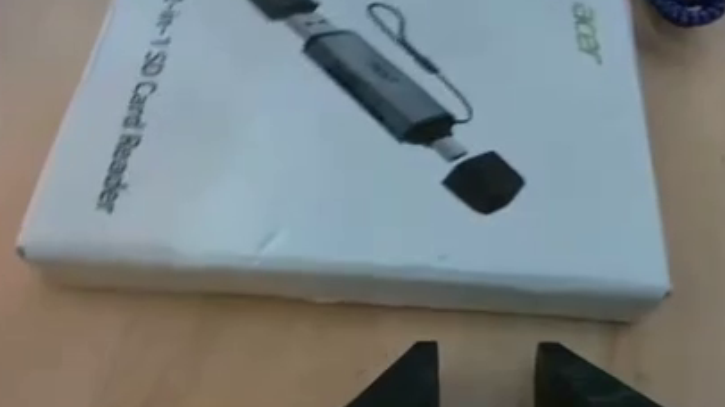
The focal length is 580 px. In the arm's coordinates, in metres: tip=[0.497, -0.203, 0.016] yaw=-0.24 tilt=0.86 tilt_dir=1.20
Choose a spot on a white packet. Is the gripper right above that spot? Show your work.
White packet: at (341, 120)
Going straight down, the gripper lands at: (488, 368)
Offset right in the image ≈ -0.030 m
Offset up in the image ≈ 0.044 m
Image right, in the arm's axes = (cos(yaw), sin(yaw)) = (cos(-0.24), sin(-0.24)) = (0.971, -0.238)
Image up, in the arm's axes = (-sin(yaw), cos(yaw)) = (0.238, 0.971)
Move = offset right × image right + offset up × image up = -0.030 × (0.971, -0.238) + 0.044 × (0.238, 0.971) = (-0.019, 0.050) m
New position = tip + move = (0.497, -0.203) + (-0.019, 0.050) = (0.478, -0.153) m
Length of the move = √((-0.019)² + 0.050²) = 0.053 m
Lined up (within 0.02 m)? 0.053 ≥ 0.02, so no
